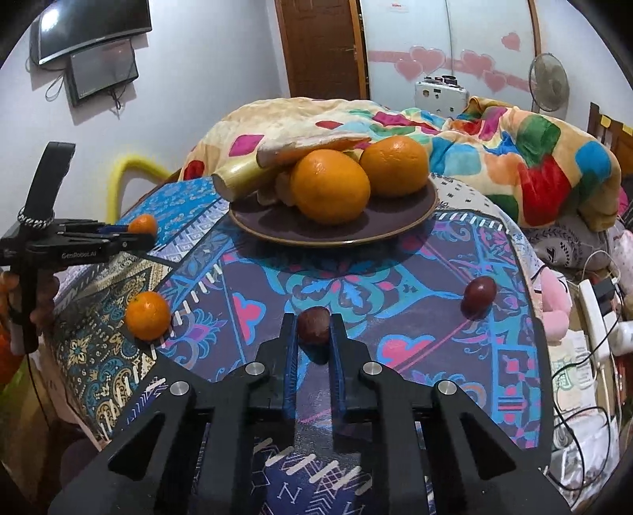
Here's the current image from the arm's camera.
What is the depth value of the brown plate near (389, 214)? Measure in mm. 197 mm
Say how far point (486, 193) is from the dark red plum near (313, 326). Measure in mm. 440 mm
What is the depth value of the dark red plum near (313, 326)? Measure in mm. 117 mm
Camera distance of point (436, 180)? Measure in mm. 238 mm
Depth reading at point (274, 290)? Measure in mm. 157 mm
What's the length of the vector from point (198, 346) to the brown plate near (389, 214)? Measure in mm. 175 mm
Point (214, 122) nearer to the lens than point (245, 333)? Write 1 for yes and 0 for no. 0
Find the distance between point (212, 104) and the camera. Measure in mm. 1461 mm
